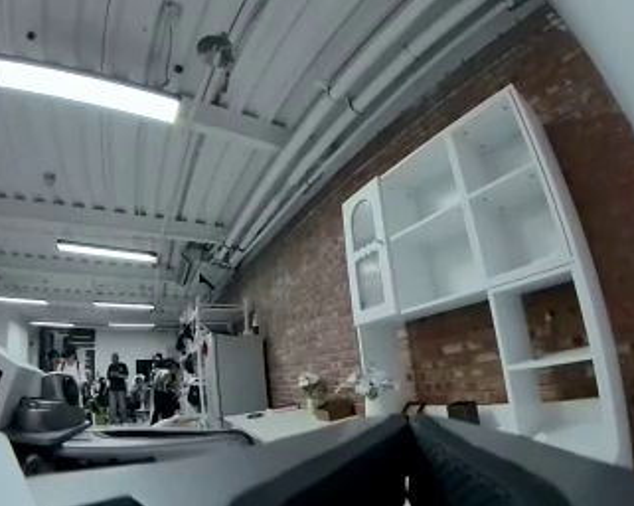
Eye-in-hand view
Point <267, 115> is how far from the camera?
It's roughly 2.23m from the lens.
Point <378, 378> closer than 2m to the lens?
yes
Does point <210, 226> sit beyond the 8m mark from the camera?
no
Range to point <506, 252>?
It's about 0.91m away.
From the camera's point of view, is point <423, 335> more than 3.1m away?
no
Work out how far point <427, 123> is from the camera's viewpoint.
Approximately 1.51m.
